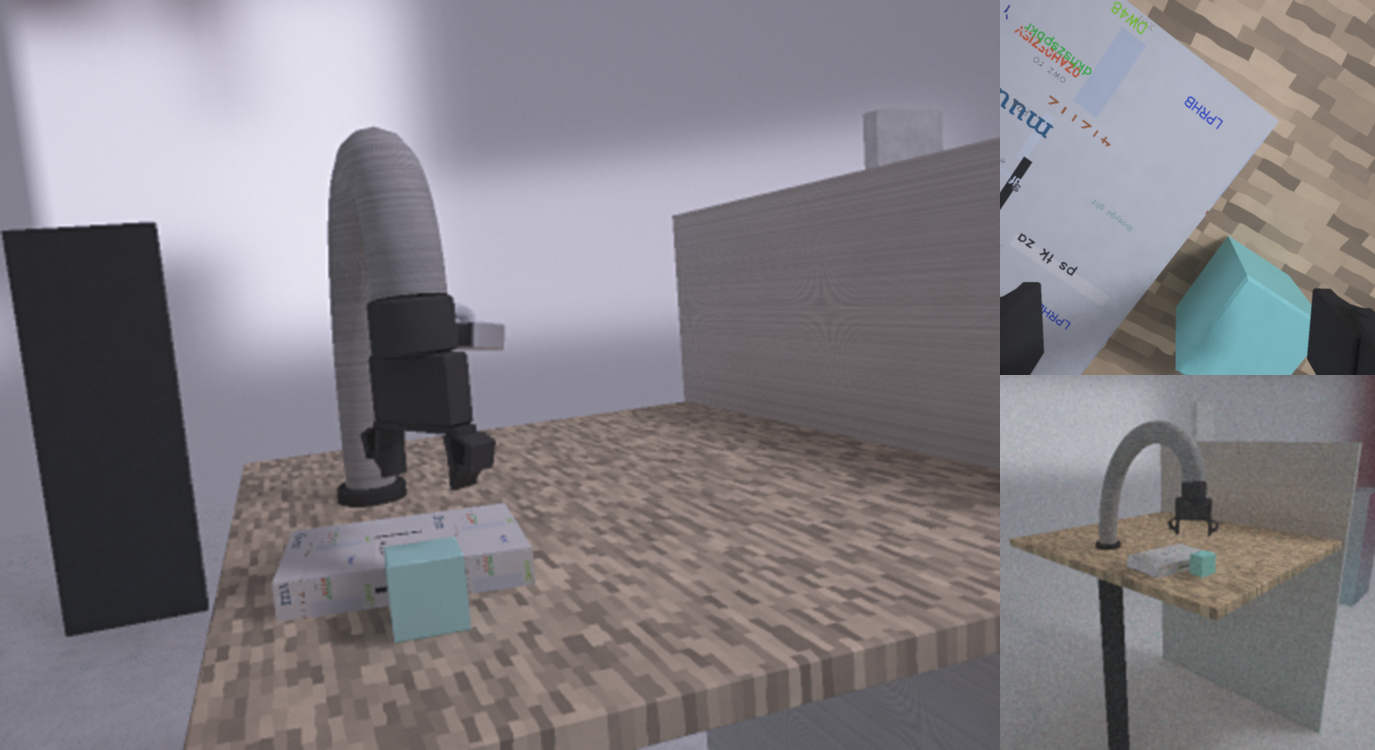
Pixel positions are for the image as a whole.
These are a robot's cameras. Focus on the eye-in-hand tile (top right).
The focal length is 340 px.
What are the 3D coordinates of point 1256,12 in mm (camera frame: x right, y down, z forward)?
(38, -98, 189)

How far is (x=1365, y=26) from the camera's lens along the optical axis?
19.2cm

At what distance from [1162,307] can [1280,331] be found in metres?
0.09

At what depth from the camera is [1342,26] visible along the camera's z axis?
19.2cm

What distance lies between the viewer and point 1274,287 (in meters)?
0.16

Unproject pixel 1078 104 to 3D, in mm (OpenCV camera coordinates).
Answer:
(-53, -41, 163)

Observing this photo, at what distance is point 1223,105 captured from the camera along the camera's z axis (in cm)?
16.5

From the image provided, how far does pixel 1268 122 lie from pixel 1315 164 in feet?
0.18

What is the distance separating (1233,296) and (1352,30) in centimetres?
16.1

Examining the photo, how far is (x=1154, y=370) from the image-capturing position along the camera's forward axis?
22.5 centimetres

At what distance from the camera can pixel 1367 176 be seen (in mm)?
207

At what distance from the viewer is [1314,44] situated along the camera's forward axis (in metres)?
0.19

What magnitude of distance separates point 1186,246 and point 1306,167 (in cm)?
8.7

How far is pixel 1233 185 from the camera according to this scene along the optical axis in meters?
0.20
